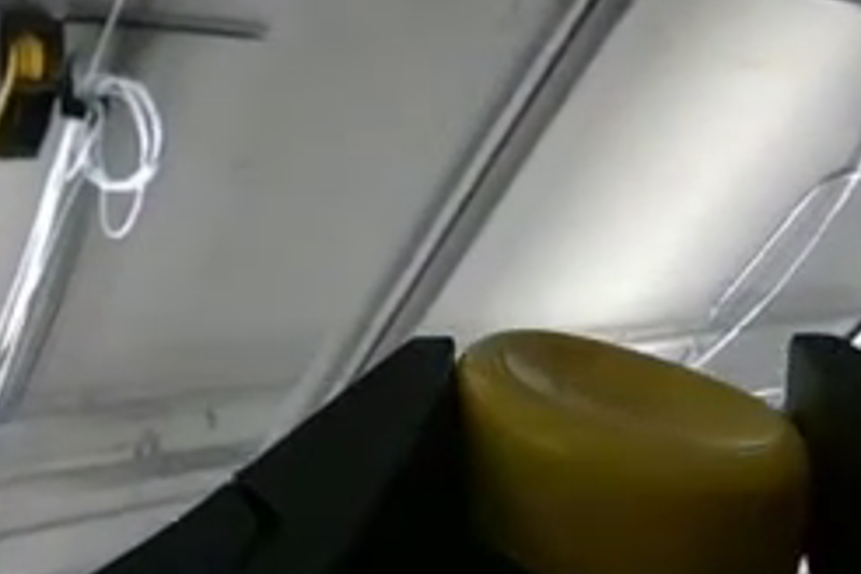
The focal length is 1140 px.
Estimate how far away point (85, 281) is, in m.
2.671
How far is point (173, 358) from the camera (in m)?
3.020
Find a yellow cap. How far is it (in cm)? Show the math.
Pixel: (635, 463)
Endpoints: (467, 436), (803, 520)
Apparent span = √((803 - 467)² + (520 - 436)²) = 346 px
Real span ≈ 2.8 cm
Depth = focal length · real span / apparent span = 1140 · 2.8 / 346 = 9.2 cm
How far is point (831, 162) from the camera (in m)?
3.847
